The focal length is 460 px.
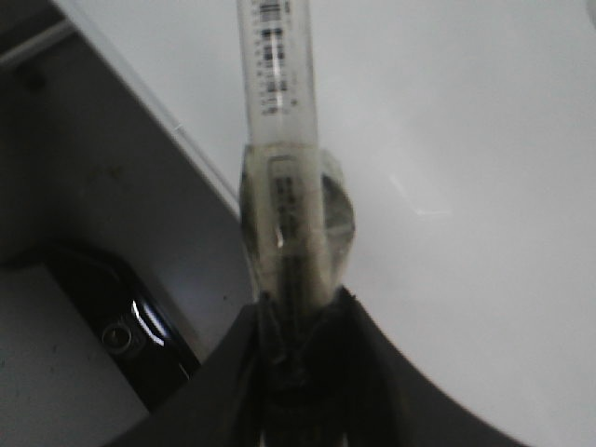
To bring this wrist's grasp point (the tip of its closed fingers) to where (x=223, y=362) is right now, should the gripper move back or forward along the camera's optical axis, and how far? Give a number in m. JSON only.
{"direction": "back", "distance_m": 0.029}

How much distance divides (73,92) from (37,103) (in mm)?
80

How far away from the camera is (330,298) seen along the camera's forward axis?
0.106 m

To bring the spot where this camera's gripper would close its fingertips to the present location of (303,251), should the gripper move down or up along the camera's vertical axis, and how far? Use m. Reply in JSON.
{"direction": "up", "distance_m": 0.023}

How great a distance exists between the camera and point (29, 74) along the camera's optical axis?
1062 millimetres

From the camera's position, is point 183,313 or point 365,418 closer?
point 365,418

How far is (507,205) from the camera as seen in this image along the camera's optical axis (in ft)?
0.853

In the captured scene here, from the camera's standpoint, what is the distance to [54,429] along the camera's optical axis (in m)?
0.597

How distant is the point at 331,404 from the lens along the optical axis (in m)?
0.071

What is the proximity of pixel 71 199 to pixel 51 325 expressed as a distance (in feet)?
1.244

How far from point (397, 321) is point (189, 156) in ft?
0.718

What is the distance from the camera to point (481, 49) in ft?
0.811

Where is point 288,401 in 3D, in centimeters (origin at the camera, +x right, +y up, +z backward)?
(-0.1, -3.0, -7.2)

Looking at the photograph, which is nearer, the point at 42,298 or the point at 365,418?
the point at 365,418

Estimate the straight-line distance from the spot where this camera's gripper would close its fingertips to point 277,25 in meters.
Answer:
0.080

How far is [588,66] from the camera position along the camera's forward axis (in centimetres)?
23.2

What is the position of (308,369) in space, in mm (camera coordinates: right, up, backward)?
(3, -32, -94)

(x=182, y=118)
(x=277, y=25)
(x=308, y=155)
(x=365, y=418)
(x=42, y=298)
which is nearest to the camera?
(x=365, y=418)

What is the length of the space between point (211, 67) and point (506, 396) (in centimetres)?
29.6

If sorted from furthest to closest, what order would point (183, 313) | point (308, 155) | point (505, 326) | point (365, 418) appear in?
point (183, 313) → point (505, 326) → point (308, 155) → point (365, 418)

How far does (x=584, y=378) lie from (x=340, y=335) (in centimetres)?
23.4

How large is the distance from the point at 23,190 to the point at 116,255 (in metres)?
0.246

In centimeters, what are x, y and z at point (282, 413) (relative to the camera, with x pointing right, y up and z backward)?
(-0.2, -3.0, -6.9)

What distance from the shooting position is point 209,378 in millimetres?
82

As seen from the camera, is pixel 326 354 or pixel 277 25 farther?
pixel 277 25

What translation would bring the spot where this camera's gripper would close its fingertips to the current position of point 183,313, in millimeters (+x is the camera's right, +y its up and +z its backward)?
(-246, -187, -887)

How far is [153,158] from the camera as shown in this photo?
1061 mm
